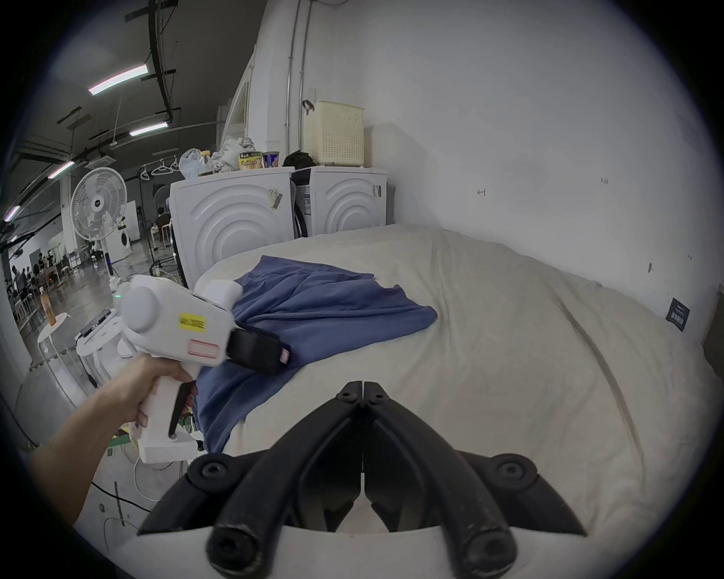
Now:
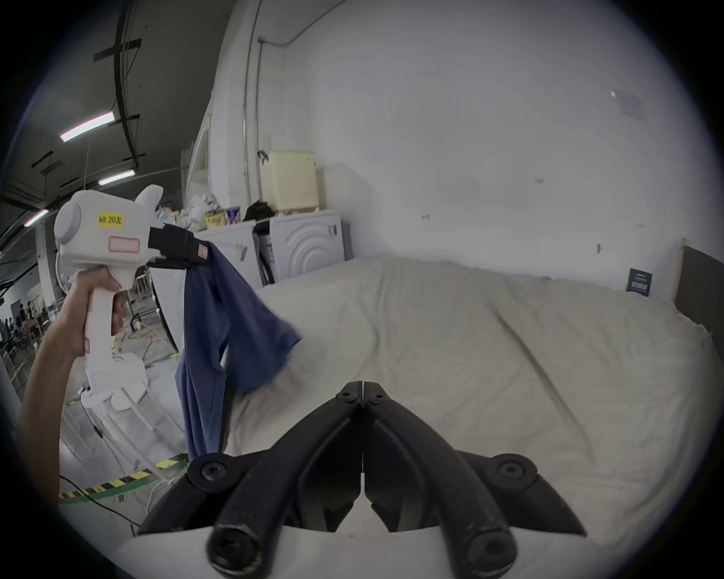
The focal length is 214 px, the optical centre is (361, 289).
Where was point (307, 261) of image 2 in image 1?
[346, 219]
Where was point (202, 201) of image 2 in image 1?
[237, 144]
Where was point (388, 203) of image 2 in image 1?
[441, 171]
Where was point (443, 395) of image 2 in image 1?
[528, 399]
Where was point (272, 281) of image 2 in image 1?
[305, 234]
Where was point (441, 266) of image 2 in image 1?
[494, 247]
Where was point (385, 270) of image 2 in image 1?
[435, 240]
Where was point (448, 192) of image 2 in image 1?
[510, 171]
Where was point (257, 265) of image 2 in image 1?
[291, 215]
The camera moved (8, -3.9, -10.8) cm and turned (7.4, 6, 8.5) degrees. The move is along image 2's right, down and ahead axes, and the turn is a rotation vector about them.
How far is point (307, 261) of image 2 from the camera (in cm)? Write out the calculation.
Match in image 1: (346, 219)
Lens distortion: small
Without the rotation = (346, 219) rotated by (-7.4, -6, -8.5) degrees = (316, 252)
Disparity in x = 316 − 307 = 9 px, too small to triangulate
Depth ≈ 130.3 cm
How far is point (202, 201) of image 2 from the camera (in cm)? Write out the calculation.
Match in image 1: (237, 144)
Lens distortion: too large to triangulate
Depth ≈ 97.6 cm
